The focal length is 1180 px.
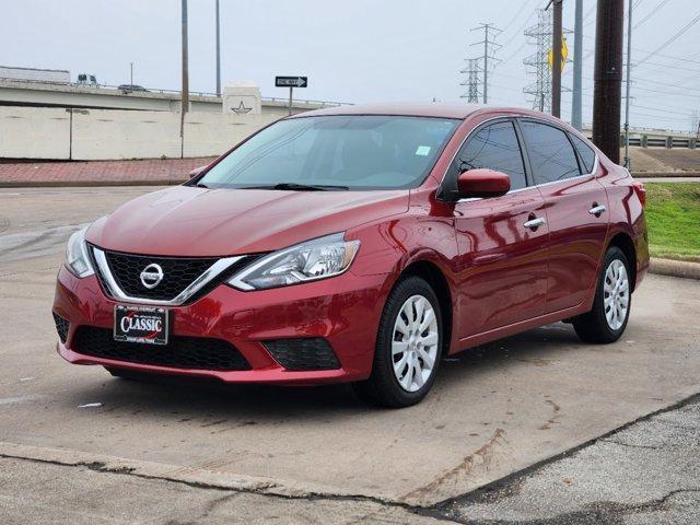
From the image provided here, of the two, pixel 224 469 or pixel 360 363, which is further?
pixel 360 363

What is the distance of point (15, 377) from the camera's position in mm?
6816

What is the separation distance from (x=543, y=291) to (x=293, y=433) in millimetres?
2391

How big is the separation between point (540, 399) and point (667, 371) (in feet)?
4.25

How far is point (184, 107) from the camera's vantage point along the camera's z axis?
1889 inches

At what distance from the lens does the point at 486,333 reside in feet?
22.2

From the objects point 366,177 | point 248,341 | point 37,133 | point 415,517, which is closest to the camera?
point 415,517

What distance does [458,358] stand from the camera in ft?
25.0

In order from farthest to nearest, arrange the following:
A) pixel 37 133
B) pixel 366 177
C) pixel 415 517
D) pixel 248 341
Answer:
pixel 37 133, pixel 366 177, pixel 248 341, pixel 415 517

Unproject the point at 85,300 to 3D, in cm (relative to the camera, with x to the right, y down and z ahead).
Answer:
(-131, 19, 587)

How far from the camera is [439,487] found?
15.0 ft

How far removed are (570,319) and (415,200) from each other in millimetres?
2391

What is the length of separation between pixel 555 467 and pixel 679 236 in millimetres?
14223

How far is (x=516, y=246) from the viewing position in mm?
6953

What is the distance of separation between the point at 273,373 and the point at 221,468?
847mm

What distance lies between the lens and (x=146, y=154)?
39562 millimetres

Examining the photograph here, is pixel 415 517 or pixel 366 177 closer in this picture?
pixel 415 517

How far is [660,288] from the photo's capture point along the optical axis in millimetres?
11344

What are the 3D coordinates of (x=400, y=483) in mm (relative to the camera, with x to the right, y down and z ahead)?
(198, 864, 4621)

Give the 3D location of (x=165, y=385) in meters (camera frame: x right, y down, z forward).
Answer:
(-1.03, 0.69, 6.62)

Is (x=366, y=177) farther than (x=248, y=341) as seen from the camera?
Yes

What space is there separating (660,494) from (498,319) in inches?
94.8

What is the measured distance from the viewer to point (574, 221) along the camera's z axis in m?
7.68
